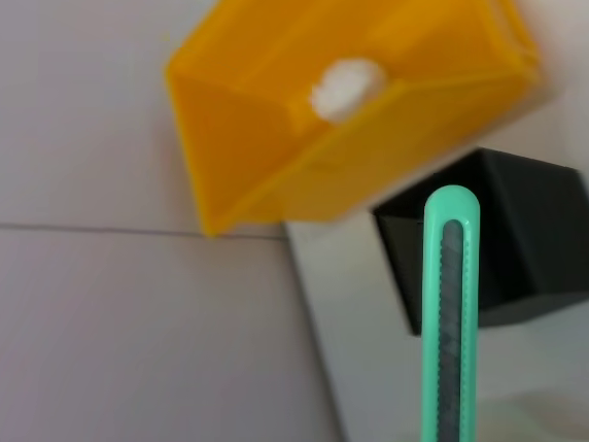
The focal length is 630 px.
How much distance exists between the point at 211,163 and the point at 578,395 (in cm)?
27.6

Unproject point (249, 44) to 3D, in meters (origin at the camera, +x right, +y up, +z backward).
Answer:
(-0.032, 0.128, -0.457)

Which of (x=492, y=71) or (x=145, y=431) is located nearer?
(x=492, y=71)

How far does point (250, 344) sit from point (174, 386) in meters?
0.07

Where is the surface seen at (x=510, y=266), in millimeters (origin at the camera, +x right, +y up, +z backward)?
(128, -27, -374)

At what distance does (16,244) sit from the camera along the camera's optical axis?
39.0cm

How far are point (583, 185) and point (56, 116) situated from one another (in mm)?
345

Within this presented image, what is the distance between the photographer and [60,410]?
37.2cm

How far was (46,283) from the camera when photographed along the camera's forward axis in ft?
1.29

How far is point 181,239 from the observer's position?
0.47 m

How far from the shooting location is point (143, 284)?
43.8 cm

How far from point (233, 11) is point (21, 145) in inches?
6.53

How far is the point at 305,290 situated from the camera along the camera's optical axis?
52.4 cm

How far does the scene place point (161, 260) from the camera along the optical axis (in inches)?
17.94

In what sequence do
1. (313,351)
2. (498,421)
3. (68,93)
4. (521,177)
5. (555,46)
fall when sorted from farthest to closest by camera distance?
(313,351), (68,93), (555,46), (498,421), (521,177)

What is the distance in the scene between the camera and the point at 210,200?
0.43 meters

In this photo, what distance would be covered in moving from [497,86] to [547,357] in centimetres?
16.2

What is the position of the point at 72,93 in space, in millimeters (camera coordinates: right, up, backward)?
(-161, 93, -459)

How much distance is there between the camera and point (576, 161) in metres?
0.37

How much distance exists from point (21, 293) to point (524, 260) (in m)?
0.29

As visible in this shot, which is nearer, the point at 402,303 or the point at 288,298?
the point at 402,303

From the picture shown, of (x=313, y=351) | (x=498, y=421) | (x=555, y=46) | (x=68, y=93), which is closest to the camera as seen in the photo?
(x=498, y=421)

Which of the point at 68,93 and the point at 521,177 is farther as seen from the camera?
the point at 68,93
